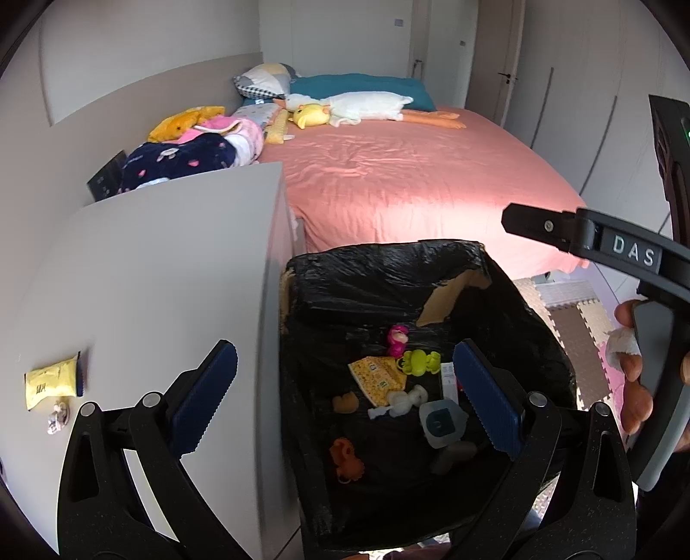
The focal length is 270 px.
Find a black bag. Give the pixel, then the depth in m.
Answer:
[388, 259], 0.392 m

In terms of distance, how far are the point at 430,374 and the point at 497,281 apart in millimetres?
215

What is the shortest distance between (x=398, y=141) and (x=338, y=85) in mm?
730

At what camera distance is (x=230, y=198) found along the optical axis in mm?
322

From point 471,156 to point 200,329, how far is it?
1317mm

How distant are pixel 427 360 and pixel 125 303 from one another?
18.77 inches

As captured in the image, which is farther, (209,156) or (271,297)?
(209,156)

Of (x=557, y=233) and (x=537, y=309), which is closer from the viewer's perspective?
(x=557, y=233)

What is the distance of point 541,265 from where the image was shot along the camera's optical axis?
1.055 m

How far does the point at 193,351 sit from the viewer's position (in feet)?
0.602

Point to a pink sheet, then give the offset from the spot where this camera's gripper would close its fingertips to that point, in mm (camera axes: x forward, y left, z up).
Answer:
(410, 172), offset (826, -246, 430)

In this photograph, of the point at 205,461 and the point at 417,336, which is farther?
the point at 417,336

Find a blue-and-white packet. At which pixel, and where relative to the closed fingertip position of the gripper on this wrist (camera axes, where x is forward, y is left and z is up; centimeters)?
(440,422), offset (22.4, -14.8, -19.9)

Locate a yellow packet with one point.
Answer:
(52, 386)

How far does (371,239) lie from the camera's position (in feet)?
2.903

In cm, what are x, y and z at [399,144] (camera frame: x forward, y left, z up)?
(114.2, -24.9, 62.2)

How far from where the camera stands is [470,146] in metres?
1.193

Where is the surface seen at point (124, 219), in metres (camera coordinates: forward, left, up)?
(0.305, 0.353, 0.088)

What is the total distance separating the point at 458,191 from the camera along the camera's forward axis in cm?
88.2

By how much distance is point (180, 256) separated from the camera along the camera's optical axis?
0.829ft

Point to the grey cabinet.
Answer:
(173, 267)

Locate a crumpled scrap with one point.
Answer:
(58, 418)

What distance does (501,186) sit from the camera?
0.932 m
